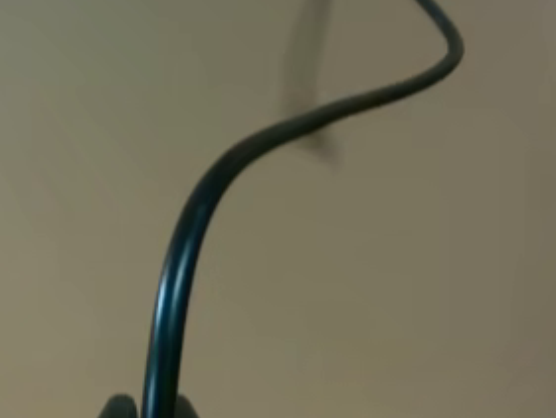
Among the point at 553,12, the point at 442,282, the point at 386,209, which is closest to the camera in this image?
the point at 553,12

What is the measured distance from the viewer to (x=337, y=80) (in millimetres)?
501

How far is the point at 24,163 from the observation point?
55.8cm

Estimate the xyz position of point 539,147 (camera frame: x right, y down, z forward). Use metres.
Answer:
(0.191, -0.047, 0.525)

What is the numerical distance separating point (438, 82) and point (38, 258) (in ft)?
1.32

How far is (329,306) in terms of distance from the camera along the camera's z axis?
2.046 feet

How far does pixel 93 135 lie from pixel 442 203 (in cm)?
29.5

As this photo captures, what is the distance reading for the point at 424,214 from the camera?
0.56 m

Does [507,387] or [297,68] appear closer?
[297,68]

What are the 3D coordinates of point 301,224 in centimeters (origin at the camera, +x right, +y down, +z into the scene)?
(1.8, 1.4, 57.6)

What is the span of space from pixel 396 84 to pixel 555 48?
10.5 centimetres

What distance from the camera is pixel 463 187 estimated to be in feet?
1.79

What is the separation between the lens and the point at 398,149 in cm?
53.1

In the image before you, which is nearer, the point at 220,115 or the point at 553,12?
the point at 553,12

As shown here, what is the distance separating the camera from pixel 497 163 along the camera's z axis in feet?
1.75

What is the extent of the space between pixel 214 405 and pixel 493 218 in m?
0.35

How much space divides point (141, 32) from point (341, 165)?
0.19 metres

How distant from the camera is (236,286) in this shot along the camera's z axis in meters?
0.62

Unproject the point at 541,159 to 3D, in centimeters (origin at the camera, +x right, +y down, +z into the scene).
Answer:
(19.4, -3.8, 53.0)

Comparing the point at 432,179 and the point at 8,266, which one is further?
the point at 8,266

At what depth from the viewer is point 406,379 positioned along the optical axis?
0.67m

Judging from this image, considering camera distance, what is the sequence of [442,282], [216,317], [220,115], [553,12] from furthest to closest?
1. [216,317]
2. [442,282]
3. [220,115]
4. [553,12]

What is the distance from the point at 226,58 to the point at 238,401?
15.25 inches
